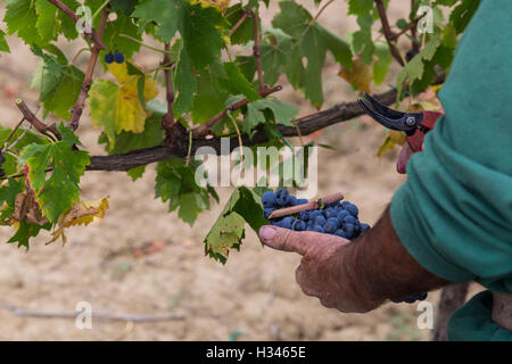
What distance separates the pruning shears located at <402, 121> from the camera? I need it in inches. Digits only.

37.9

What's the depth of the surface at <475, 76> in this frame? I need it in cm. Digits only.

81.8

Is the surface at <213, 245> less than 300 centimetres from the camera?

yep

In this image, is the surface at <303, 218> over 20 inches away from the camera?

yep

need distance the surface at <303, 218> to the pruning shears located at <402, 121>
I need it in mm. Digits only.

172

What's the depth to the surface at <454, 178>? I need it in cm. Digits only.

82.4

